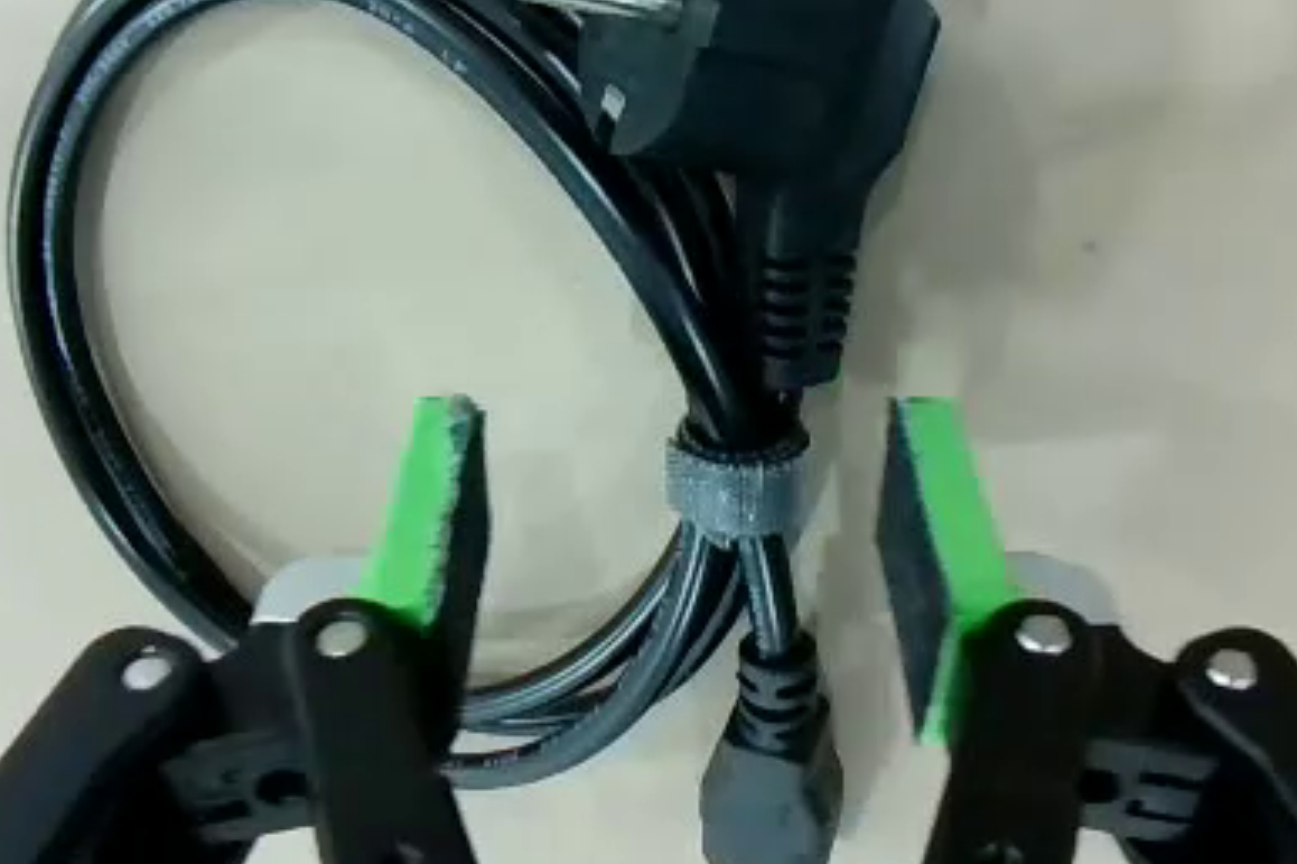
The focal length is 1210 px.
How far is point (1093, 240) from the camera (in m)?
0.149
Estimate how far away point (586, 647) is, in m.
0.190
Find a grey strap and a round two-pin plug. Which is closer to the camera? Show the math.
Grey strap: at (730, 492), depth ≈ 15.5 cm
Round two-pin plug: at (771, 35), depth ≈ 12.5 cm
Comparison: 12.5 < 15.5
Closer: round two-pin plug
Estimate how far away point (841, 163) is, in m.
0.138
